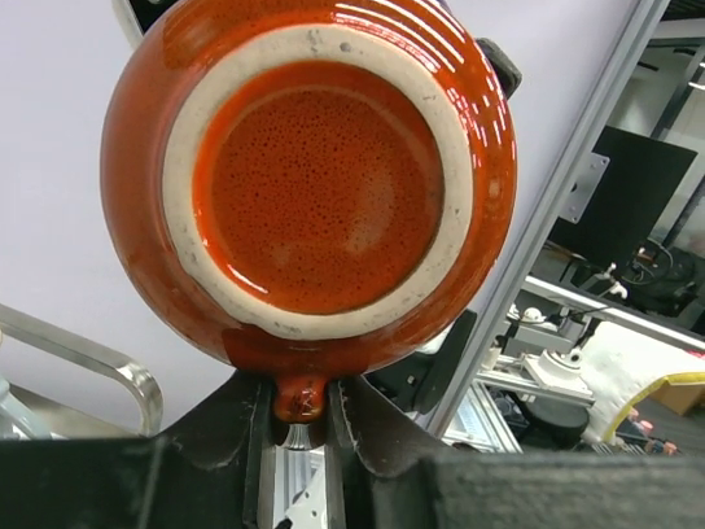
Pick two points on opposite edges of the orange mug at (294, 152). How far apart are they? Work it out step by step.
Physical span ≈ 7.8 cm
Endpoints: (168, 10), (446, 324)
Span in pixels = √((446 - 168)² + (324 - 10)²) = 419 px
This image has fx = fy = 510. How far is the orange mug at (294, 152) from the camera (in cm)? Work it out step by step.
Distance from the camera = focal length × physical span / span in pixels = 510 × 7.8 / 419 = 9.5 cm
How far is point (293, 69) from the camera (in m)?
0.083
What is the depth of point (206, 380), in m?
0.879
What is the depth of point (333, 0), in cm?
8.2
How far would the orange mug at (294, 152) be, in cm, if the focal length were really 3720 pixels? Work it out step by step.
Distance from the camera = focal length × physical span / span in pixels = 3720 × 7.8 / 419 = 69.3 cm
